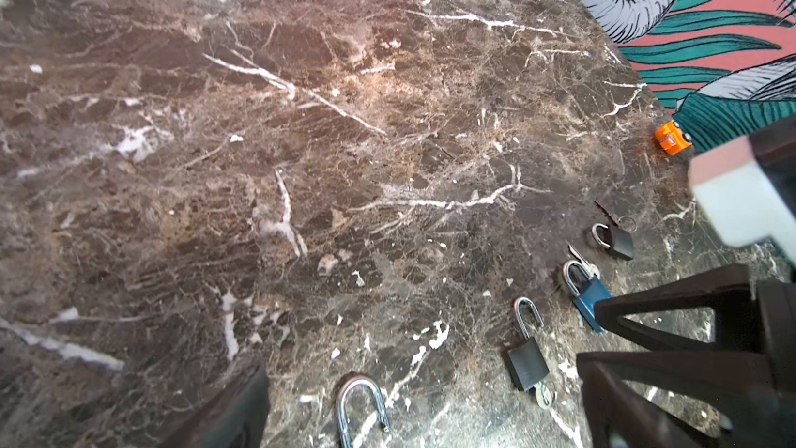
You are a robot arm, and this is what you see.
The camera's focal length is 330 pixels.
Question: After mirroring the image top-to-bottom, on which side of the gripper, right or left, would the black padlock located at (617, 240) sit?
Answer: right

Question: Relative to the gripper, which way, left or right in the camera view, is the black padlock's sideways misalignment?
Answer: right

